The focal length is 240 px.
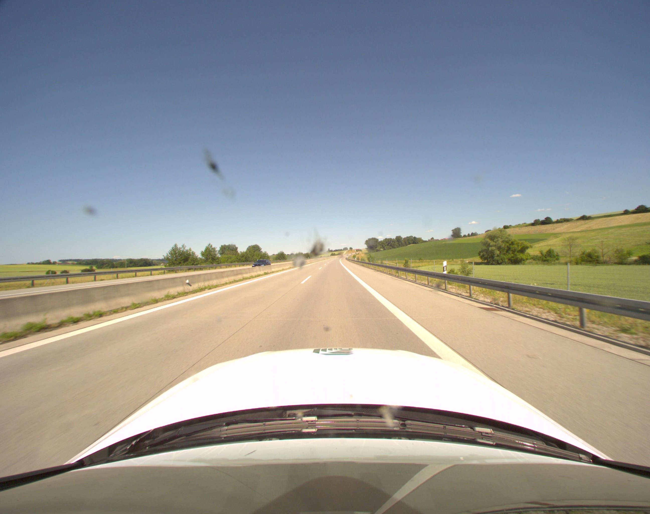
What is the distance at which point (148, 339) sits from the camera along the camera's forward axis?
4.69m

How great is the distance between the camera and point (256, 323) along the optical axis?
18.7 feet

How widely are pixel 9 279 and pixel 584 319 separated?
26513 mm

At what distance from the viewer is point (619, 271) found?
64.1 meters

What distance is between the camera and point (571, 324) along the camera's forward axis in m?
5.18

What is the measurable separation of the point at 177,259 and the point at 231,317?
124 ft

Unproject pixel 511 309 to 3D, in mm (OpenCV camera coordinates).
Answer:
(5029, 1464, 6726)

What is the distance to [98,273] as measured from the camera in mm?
19948

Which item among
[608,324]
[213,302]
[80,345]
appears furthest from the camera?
[213,302]

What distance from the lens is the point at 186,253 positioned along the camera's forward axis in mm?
39576

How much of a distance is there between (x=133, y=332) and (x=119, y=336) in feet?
1.01

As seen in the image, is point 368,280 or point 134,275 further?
point 134,275

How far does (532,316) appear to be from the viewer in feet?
19.4

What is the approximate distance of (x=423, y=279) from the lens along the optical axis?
15615mm

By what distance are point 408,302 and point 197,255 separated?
42059 millimetres

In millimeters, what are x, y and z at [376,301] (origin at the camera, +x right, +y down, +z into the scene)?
(1615, 1547, 8386)

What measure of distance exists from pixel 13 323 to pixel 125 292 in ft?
9.31

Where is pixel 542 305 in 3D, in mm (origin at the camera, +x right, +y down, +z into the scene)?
(6172, 1442, 7066)

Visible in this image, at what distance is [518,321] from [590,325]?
1169 millimetres

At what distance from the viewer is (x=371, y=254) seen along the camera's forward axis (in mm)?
73497

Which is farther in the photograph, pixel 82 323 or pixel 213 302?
pixel 213 302

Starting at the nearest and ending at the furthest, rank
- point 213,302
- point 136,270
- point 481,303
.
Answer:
point 481,303
point 213,302
point 136,270

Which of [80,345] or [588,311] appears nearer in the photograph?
[80,345]
